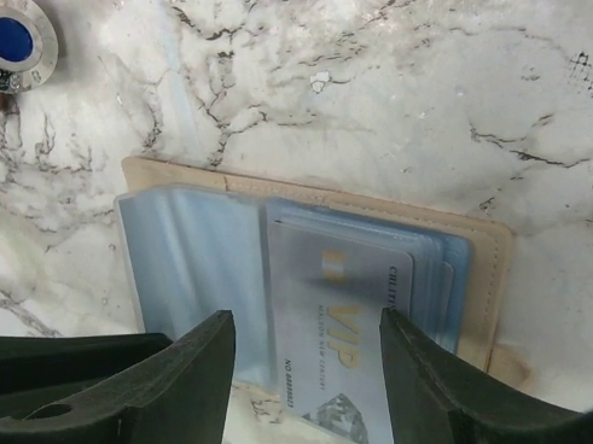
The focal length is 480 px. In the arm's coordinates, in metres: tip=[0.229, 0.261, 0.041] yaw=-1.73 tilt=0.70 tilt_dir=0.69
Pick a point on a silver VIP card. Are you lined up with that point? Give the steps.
Silver VIP card: at (341, 329)
Where the gripper would land if lowered straight down: (333, 299)
Error right in the picture ~ 0.003 m
Error up in the picture ~ -0.011 m
Picture right, in the arm's axes = (cos(yaw), sin(yaw)) = (cos(-1.73), sin(-1.73)) = (-0.159, -0.987)
Picture up, in the arm's axes = (-sin(yaw), cos(yaw)) = (0.987, -0.159)
Move = error right * picture right + error up * picture up = 0.003 * (-0.159, -0.987) + (-0.011) * (0.987, -0.159) = (-0.011, -0.001) m
Target = tip + move = (0.229, 0.261) + (-0.011, -0.001) = (0.218, 0.260) m
Length of the move = sqrt((-0.011)**2 + (-0.001)**2) = 0.011 m
Lined up (within 0.02 m)? 0.011 < 0.02, so yes
